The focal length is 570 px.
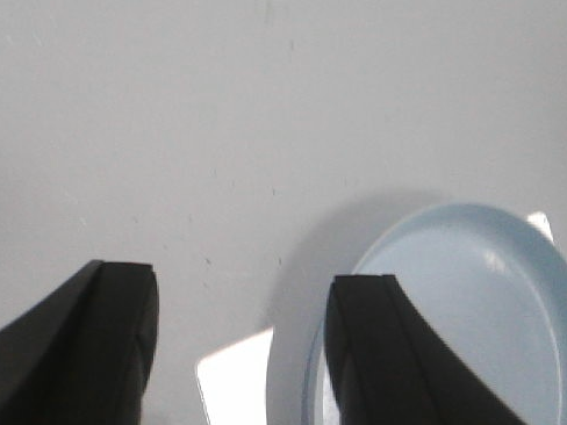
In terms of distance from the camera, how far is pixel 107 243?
225 millimetres

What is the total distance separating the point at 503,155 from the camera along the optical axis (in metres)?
0.331

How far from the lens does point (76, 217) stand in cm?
22.0

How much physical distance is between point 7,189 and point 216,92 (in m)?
0.096

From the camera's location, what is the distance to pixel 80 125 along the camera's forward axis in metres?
0.222

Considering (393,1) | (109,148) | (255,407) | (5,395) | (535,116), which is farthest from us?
(535,116)

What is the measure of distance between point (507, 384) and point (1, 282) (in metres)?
0.256

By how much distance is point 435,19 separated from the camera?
0.314 m

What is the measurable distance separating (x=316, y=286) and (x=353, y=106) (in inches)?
3.59

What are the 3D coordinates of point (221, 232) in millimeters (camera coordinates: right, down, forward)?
(-27, 9, 248)

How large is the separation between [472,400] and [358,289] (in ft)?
0.106

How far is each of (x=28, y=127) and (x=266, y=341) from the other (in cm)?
13.3

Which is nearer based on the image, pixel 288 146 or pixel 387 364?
pixel 387 364

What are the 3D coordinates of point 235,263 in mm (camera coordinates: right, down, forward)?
(-21, 22, 249)

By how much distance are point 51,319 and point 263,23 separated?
0.206 meters

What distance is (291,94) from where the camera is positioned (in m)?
0.269

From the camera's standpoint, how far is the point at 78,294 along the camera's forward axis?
0.099m

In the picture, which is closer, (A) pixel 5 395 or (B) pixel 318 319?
(A) pixel 5 395

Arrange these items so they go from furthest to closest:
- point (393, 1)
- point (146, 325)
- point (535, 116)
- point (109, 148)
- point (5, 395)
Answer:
point (535, 116)
point (393, 1)
point (109, 148)
point (146, 325)
point (5, 395)

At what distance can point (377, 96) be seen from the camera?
29.2cm

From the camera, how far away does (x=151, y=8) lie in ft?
0.783

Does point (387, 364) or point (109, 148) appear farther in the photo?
point (109, 148)

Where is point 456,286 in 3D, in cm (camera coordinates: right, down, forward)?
(9.0, 3.8, 30.6)
